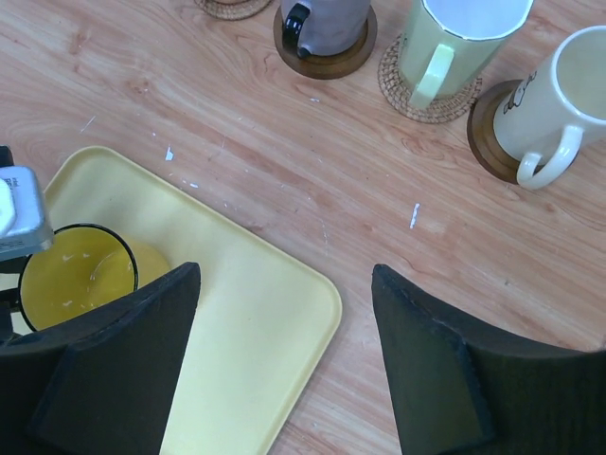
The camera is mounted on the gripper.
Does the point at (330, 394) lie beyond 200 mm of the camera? Yes.
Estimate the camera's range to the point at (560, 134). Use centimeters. 29.4 cm.
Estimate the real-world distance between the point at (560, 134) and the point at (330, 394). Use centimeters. 29.3 cm.
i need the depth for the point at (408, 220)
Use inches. 14.2 in.
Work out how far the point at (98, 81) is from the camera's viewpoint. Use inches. 15.2 in.
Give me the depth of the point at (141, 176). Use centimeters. 36.5 cm.
